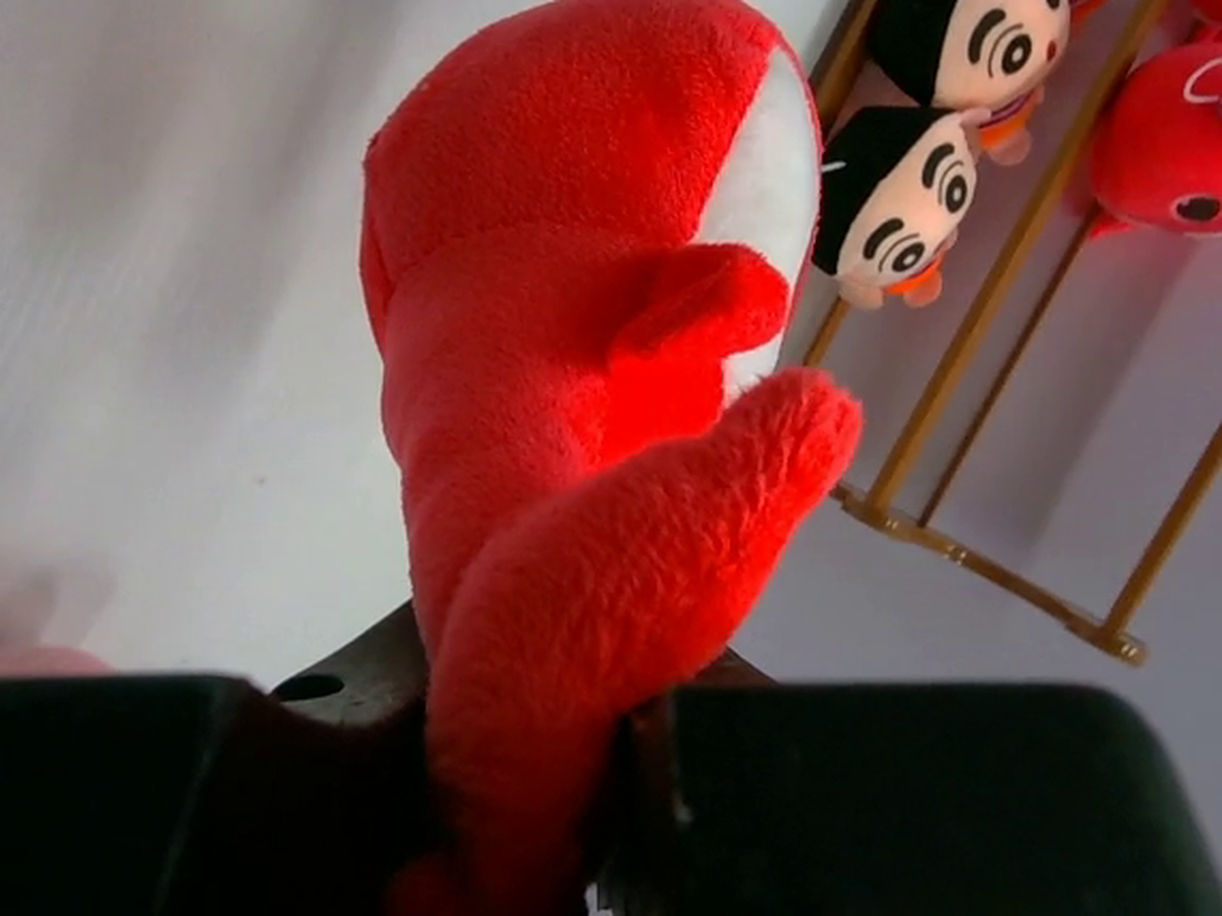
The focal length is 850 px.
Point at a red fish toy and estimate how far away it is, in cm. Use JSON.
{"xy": [1175, 150], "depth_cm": 44.9}
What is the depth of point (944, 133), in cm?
47.2
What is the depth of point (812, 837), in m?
0.03
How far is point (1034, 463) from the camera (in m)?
0.59
